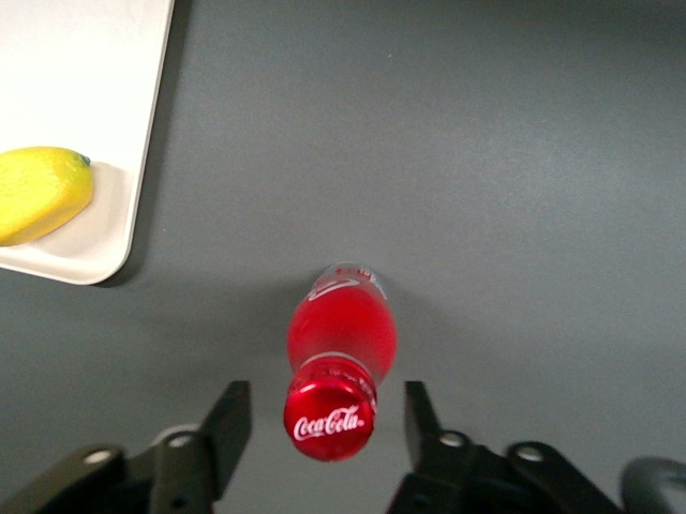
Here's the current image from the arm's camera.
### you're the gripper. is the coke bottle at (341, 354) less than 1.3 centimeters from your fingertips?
no

